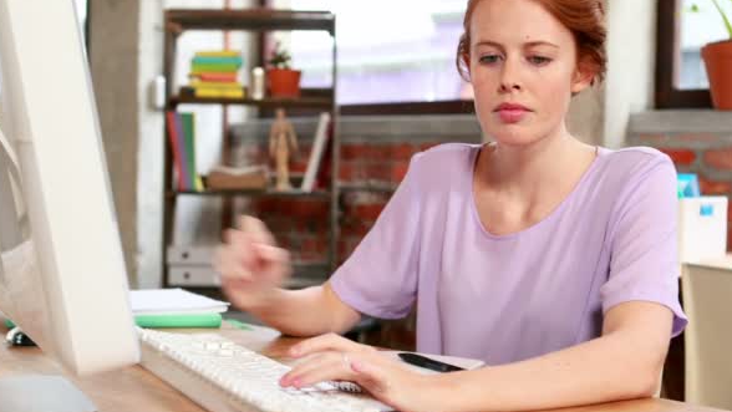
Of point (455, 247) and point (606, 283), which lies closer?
point (606, 283)

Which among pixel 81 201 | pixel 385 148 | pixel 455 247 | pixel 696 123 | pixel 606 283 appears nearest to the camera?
pixel 81 201

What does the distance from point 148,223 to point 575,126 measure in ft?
6.42

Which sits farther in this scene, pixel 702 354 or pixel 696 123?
pixel 696 123

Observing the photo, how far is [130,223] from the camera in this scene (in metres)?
4.10

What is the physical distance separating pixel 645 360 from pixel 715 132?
204cm

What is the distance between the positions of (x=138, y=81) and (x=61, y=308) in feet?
11.8

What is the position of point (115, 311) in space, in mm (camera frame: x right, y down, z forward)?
(-157, 66, 603)

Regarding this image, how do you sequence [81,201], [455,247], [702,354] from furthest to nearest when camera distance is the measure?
[702,354]
[455,247]
[81,201]

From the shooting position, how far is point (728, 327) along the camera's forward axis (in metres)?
2.01

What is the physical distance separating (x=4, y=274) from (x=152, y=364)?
393 millimetres

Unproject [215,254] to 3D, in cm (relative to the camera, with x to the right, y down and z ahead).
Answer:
(-18, 6, 118)

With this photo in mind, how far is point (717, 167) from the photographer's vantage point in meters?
2.96

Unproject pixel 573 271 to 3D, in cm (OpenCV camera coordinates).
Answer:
(30, 10, 141)

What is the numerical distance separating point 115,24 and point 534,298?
3143mm

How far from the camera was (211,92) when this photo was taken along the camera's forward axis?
12.5 ft

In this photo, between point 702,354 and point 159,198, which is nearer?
point 702,354

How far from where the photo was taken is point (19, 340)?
4.11 ft

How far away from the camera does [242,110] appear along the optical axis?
457 centimetres

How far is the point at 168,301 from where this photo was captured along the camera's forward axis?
1.53 metres

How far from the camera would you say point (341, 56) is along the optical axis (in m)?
4.31

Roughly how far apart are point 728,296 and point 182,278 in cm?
236

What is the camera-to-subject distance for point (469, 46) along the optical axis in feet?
5.11
